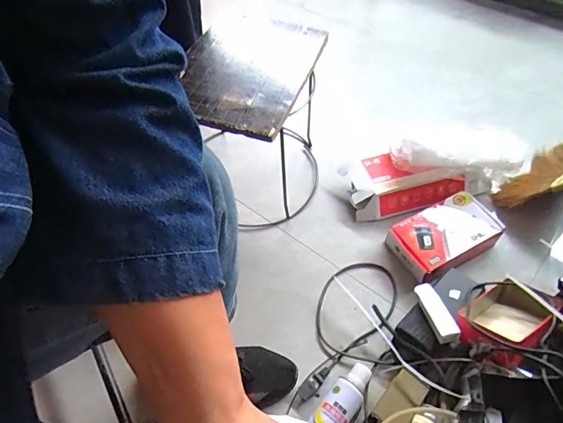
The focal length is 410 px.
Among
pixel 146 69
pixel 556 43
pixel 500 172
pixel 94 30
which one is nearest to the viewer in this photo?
pixel 94 30

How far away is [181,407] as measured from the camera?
0.230 meters

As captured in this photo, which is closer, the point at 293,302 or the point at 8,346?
the point at 8,346

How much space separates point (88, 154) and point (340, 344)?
24.22 inches

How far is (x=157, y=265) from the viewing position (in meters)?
0.230

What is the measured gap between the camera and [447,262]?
77.7 centimetres

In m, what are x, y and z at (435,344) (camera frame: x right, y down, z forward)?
(0.250, 0.215, 0.671)

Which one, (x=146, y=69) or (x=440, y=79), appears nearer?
(x=146, y=69)

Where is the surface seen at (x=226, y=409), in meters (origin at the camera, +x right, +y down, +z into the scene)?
(-0.030, 0.109, 0.230)

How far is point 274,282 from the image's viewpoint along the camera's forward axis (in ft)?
2.640

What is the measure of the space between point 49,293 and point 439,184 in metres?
0.819

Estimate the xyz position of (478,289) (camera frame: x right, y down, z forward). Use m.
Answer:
(0.356, 0.142, 0.749)

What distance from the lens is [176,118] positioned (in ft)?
0.819

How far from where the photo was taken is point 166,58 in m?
0.251

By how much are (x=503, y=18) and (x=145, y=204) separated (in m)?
1.523

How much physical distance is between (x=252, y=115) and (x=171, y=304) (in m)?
0.503

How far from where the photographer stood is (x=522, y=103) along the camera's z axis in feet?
3.896

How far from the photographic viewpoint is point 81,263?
0.226m

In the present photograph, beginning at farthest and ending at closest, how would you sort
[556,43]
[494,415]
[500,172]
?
[556,43] > [500,172] > [494,415]

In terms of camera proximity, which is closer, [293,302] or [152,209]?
[152,209]

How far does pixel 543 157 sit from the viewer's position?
99.4 centimetres

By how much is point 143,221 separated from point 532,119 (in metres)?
1.245

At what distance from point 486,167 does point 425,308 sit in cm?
36.5
